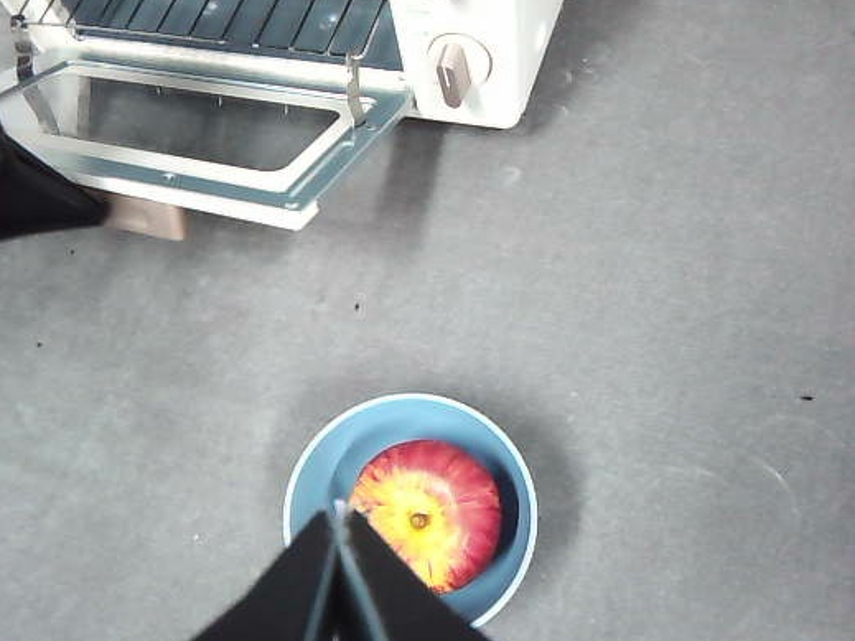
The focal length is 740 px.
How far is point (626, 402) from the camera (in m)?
0.41
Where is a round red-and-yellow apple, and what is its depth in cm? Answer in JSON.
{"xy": [424, 493], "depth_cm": 34.9}
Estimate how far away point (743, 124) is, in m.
0.46
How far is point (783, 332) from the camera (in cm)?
40.3
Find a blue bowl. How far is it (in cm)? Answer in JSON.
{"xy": [378, 424], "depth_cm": 38.9}
